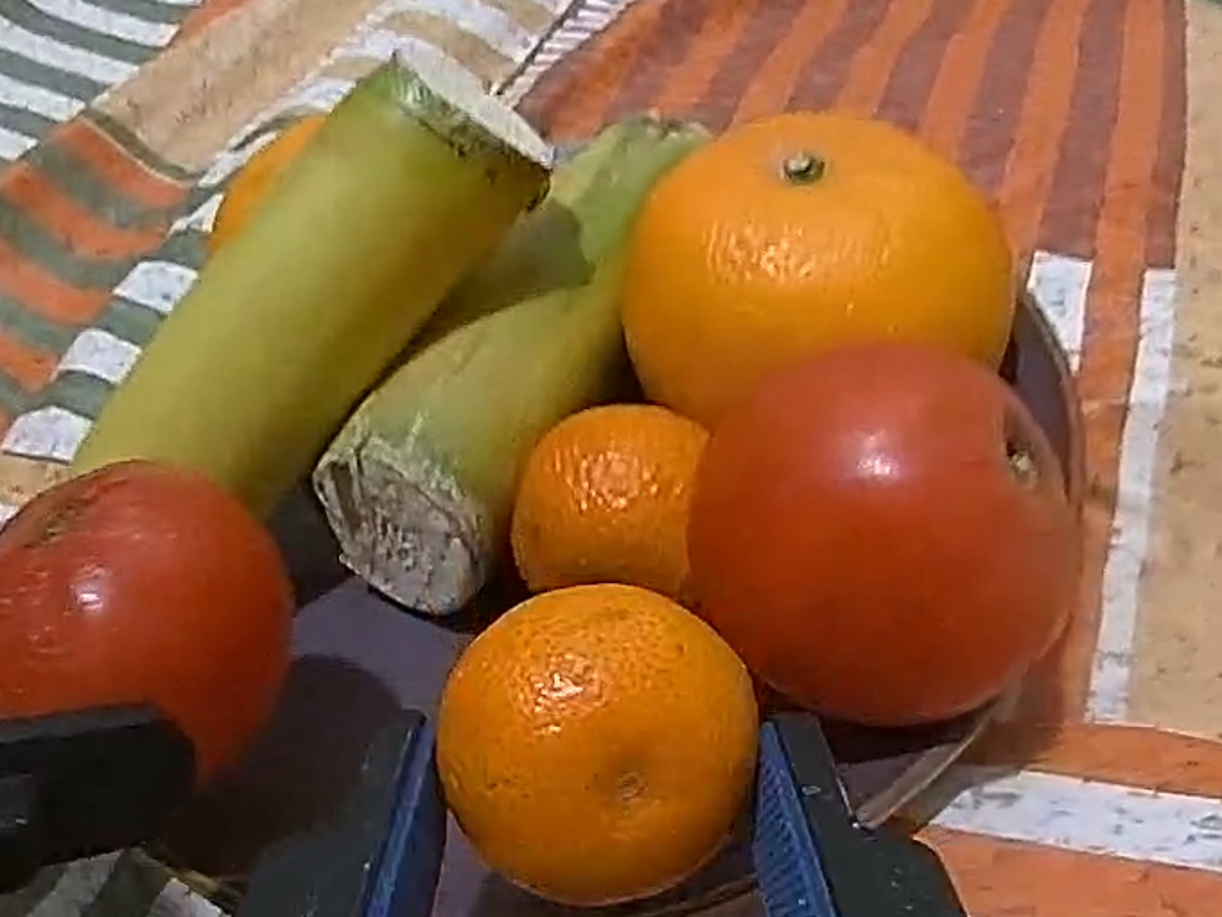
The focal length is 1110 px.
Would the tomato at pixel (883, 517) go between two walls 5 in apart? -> yes
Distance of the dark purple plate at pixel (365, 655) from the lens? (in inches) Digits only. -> 7.4
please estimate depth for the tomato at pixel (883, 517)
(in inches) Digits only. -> 4.8
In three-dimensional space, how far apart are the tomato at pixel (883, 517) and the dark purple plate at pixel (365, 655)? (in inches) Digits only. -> 4.0
